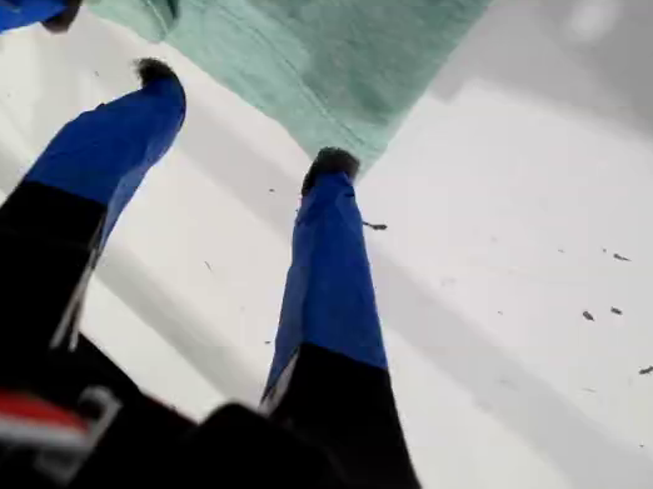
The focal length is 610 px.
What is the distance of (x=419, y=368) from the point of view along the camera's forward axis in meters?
0.278

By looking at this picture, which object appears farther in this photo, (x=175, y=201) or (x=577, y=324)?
(x=175, y=201)

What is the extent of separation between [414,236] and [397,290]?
0.032 m

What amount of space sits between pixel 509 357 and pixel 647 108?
0.115m

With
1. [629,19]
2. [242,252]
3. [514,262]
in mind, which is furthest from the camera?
[242,252]

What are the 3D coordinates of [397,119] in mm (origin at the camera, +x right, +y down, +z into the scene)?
(23, -41, 202)

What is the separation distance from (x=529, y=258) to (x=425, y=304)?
0.054 metres

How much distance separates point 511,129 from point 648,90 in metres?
0.037

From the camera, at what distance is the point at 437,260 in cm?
23.2

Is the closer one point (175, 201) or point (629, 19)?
point (629, 19)

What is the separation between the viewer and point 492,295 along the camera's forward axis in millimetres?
227

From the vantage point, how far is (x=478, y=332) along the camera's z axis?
243 millimetres

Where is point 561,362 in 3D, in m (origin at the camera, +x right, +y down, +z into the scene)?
(0.085, 0.043, 0.228)

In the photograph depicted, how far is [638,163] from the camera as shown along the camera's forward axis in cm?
16.8

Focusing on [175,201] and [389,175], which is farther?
[175,201]

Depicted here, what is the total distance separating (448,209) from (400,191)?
0.060 ft

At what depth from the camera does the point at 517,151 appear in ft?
0.608

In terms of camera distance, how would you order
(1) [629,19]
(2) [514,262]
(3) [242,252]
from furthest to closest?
(3) [242,252] → (2) [514,262] → (1) [629,19]

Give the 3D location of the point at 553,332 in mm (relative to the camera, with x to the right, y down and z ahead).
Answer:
(80, 31, 221)

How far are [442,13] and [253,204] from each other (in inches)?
5.39

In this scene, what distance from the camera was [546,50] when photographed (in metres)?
0.162

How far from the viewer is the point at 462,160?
0.198 meters

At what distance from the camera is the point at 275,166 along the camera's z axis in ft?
0.841
